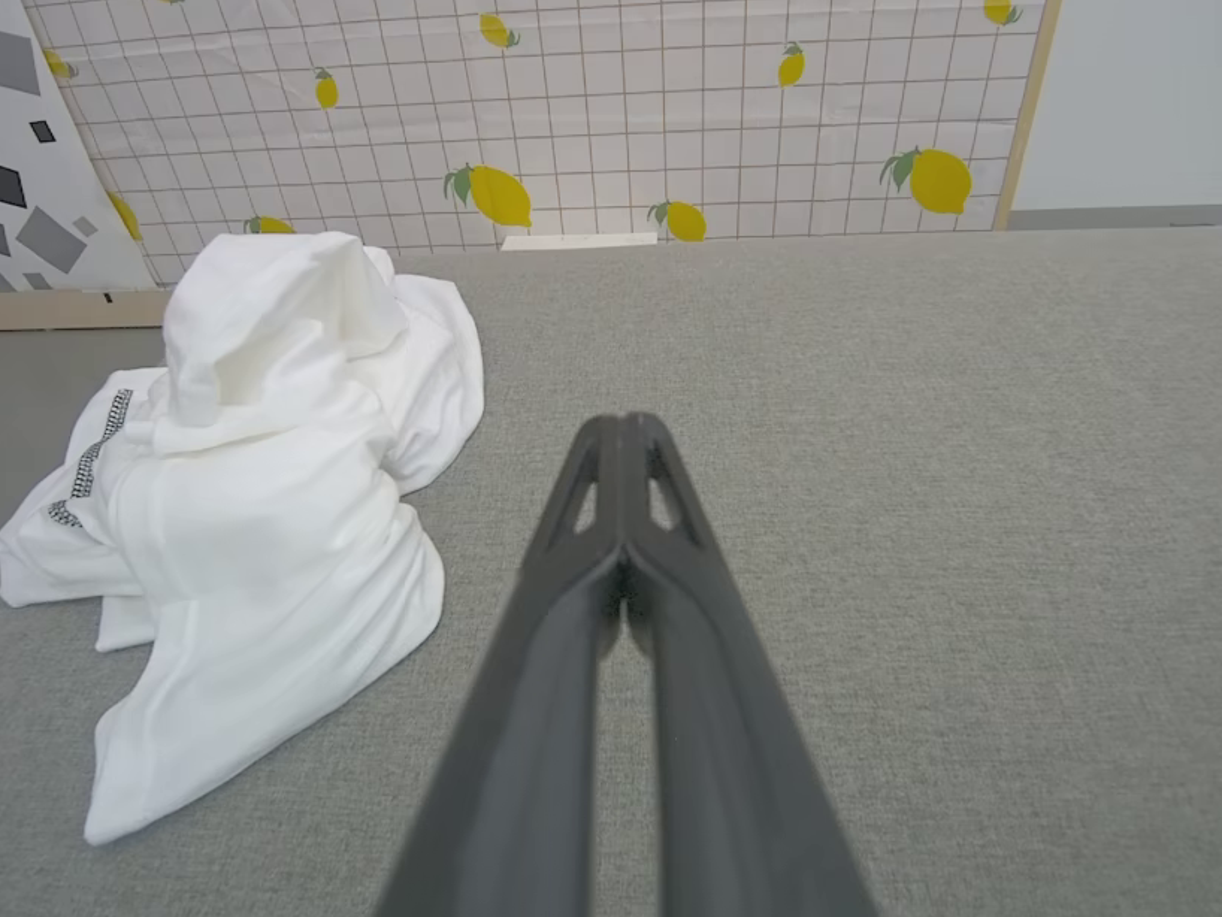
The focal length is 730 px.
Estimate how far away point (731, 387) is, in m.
0.353
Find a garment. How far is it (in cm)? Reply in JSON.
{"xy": [251, 504], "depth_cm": 24.9}
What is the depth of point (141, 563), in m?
0.251
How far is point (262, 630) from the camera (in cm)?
24.4
